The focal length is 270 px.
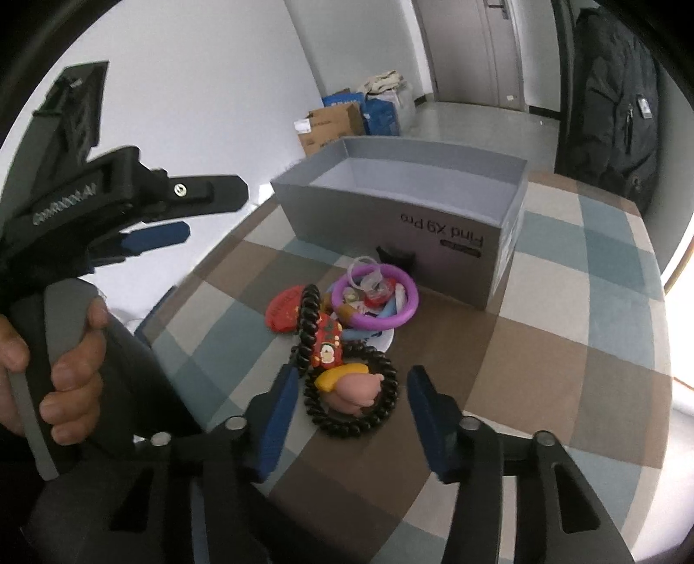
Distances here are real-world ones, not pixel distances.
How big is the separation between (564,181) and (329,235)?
0.27 meters

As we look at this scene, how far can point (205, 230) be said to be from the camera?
94.0cm

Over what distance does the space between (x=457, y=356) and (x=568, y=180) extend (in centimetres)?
26.5

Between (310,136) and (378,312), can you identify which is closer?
(378,312)

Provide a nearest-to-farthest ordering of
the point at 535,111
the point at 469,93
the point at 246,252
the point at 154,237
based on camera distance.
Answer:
the point at 154,237 → the point at 246,252 → the point at 535,111 → the point at 469,93

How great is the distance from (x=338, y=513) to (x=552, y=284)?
0.19 meters

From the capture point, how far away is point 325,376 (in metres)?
0.13

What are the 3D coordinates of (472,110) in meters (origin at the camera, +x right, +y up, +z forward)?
(0.964, 1.558, 1.611)

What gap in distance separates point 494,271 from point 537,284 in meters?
0.06

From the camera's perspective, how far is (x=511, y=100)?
148.7cm

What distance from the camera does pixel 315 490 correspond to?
0.11 meters

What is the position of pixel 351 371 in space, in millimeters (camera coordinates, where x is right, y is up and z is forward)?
(-1, -35, 133)

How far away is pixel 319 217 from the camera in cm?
19.6

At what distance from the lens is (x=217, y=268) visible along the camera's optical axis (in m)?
0.25

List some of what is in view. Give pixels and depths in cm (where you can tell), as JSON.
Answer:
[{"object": "black coiled bracelet", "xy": [349, 422]}, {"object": "purple ring", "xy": [406, 310]}, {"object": "grey box", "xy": [404, 217], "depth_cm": 14.1}]

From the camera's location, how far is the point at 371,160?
0.24 m

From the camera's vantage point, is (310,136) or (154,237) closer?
(154,237)

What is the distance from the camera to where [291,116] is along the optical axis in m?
1.01
